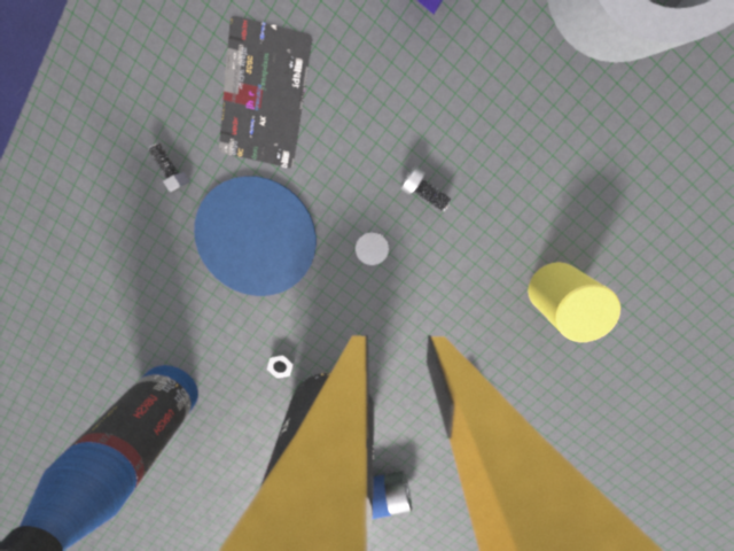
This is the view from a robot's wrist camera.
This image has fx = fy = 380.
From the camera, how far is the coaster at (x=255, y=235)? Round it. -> Approximately 11 in.
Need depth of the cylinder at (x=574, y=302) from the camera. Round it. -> Approximately 10 in.
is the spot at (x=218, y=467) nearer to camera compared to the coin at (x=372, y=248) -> Nope.
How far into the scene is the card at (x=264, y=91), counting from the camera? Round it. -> Approximately 10 in.
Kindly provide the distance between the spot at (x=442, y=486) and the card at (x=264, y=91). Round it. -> Approximately 15 in.
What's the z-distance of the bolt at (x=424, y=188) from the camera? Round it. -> Approximately 10 in.
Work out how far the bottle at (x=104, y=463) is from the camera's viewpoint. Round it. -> Approximately 9 in.
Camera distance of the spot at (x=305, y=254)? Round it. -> Approximately 11 in.
